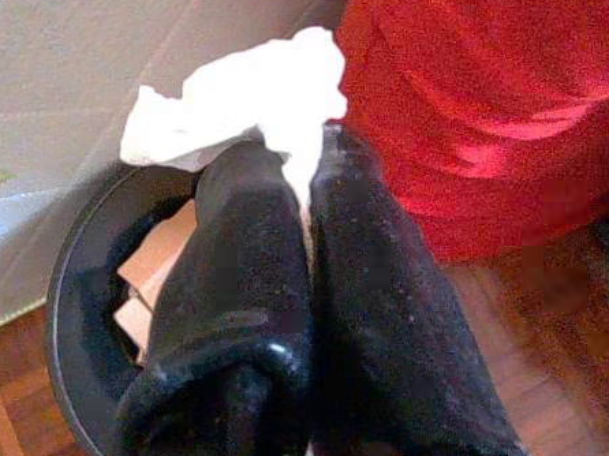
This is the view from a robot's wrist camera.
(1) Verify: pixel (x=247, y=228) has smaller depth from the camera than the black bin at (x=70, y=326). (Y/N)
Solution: Y
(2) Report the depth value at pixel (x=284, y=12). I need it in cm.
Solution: 35.5cm
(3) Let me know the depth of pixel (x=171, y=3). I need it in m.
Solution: 0.283m
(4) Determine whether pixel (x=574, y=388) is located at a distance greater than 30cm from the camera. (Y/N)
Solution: Y
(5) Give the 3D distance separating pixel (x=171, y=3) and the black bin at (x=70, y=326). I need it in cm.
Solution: 26.7cm
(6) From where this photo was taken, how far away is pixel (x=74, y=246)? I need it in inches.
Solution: 16.3in
